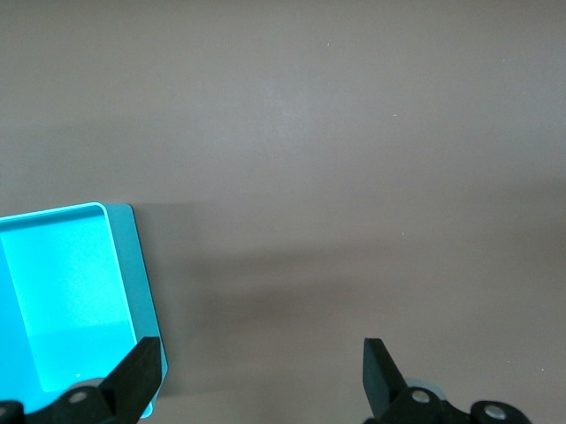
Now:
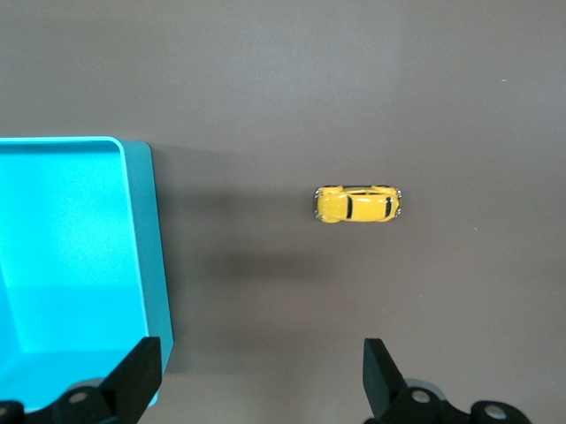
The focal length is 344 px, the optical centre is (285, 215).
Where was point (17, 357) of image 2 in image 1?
[38, 397]
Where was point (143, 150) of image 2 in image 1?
[126, 209]
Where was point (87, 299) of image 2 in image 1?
[93, 338]
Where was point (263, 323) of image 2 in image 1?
[241, 339]
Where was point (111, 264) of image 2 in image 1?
[110, 305]
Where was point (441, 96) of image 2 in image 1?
[349, 134]
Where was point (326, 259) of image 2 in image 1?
[284, 276]
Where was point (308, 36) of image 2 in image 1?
[238, 107]
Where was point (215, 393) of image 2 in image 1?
[210, 410]
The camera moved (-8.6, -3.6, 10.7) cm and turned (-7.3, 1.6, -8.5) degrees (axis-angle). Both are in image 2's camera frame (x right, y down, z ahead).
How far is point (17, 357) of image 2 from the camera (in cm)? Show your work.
Match in image 1: (38, 397)
Lens distortion: small
Corrected for the turn = (38, 397) rotated by (7.3, -1.6, 8.5) degrees = (16, 310)
Parallax in y = 310 - 357 = -47 px
Pixels from centre = 310 - 215 = 95 px
Depth = (focal length * move down - pixels from centre * move ahead) / parallax = (344 * (-3.6) - 95 * 10.7) / (-47) = (-1238.4 - 1016.5) / (-47) = -2254.9 / (-47) = 48.0 cm
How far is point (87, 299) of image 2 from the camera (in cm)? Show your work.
Match in image 1: (93, 338)
Lens distortion: small
Corrected for the turn = (93, 338) rotated by (7.3, -1.6, 8.5) degrees = (74, 263)
Parallax in y = 263 - 299 = -36 px
Pixels from centre = 263 - 215 = 48 px
Depth = (focal length * move down - pixels from centre * move ahead) / parallax = (344 * (-3.6) - 48 * 10.7) / (-36) = (-1238.4 - 513.6) / (-36) = -1752 / (-36) = 48.7 cm
